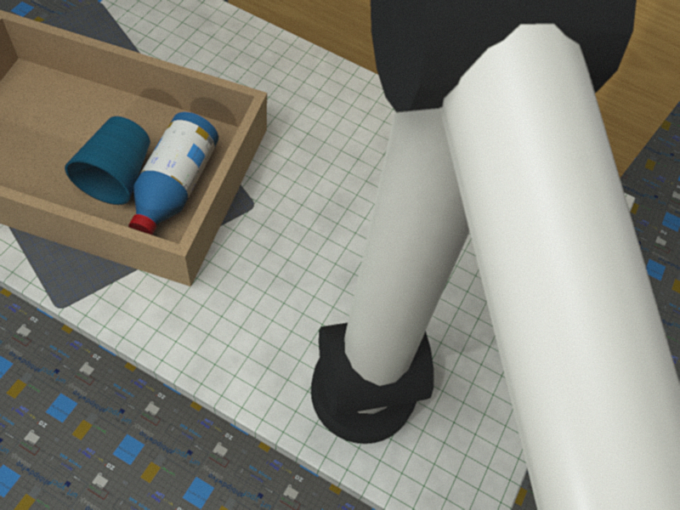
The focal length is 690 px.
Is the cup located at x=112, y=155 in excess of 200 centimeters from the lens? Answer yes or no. no
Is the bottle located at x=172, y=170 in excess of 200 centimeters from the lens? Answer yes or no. no
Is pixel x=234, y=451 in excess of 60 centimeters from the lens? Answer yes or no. yes
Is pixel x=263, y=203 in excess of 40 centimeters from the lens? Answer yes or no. yes
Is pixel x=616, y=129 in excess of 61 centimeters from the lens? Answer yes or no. yes
